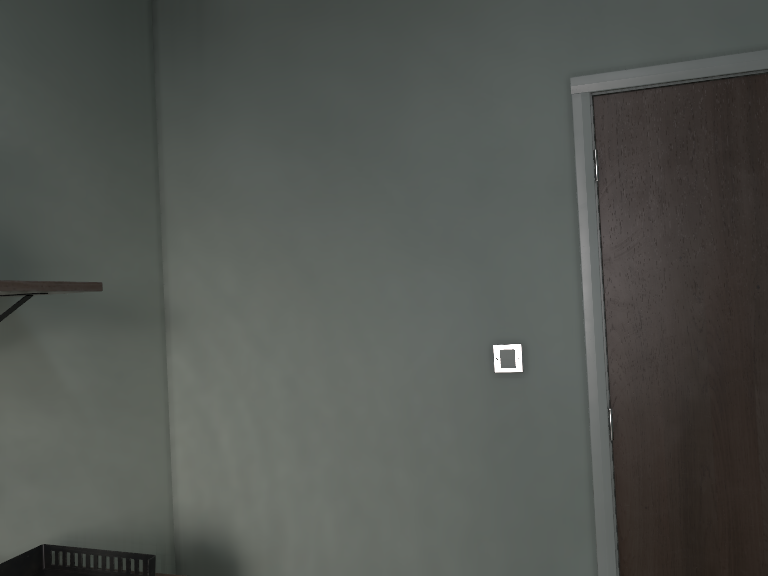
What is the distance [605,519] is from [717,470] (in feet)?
1.082

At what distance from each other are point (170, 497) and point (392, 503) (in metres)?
0.799

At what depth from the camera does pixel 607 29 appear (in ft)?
5.813

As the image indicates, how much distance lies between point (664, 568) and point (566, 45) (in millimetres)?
1510

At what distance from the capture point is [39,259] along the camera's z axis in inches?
65.69

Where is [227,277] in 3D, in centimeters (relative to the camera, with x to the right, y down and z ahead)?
(-53.3, -3.6, 210.9)

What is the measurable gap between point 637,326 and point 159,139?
5.555 feet

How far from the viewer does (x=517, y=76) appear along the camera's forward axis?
72.50 inches

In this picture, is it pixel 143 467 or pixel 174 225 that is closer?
pixel 143 467

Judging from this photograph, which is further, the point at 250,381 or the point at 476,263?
the point at 250,381

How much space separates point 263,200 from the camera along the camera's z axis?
6.800 ft

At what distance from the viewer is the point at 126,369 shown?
6.476 feet

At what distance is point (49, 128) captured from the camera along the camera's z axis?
1725mm

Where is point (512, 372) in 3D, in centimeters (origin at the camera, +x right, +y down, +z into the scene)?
(38.0, 25.0, 183.2)

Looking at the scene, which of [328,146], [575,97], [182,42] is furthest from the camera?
[182,42]

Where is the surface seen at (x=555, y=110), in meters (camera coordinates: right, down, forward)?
(0.501, -0.519, 1.811)

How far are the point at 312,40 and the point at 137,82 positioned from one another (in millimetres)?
617

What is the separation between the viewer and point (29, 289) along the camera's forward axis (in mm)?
1268

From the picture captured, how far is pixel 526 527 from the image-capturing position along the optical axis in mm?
1828

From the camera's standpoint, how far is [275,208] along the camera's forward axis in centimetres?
206.0

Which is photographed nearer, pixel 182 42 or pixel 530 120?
pixel 530 120

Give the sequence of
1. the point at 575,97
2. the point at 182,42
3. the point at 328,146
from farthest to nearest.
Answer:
the point at 182,42 → the point at 328,146 → the point at 575,97

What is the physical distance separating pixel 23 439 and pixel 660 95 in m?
1.941
